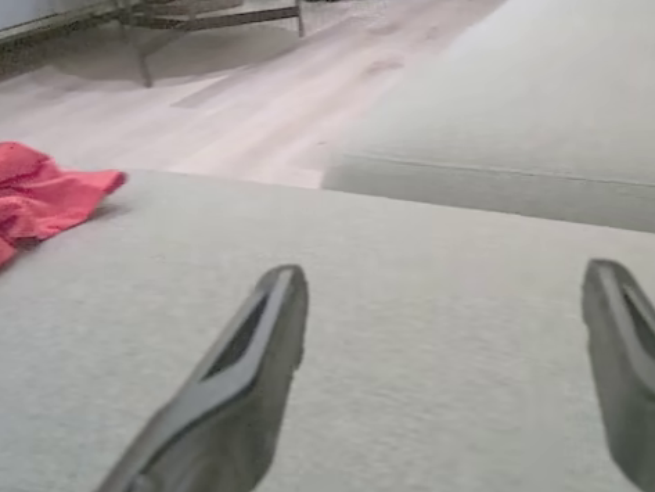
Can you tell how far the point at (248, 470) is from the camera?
It's roughly 88 mm from the lens.
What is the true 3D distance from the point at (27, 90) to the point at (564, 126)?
roughly 2121 mm
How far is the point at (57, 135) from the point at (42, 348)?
The distance is about 1670 mm.
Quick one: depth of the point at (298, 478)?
Maybe 281 mm.
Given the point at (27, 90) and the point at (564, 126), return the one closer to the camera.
Pretty sure it's the point at (564, 126).
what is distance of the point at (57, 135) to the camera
Depth: 1927 mm.
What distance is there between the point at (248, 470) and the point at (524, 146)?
The distance is about 601 mm.
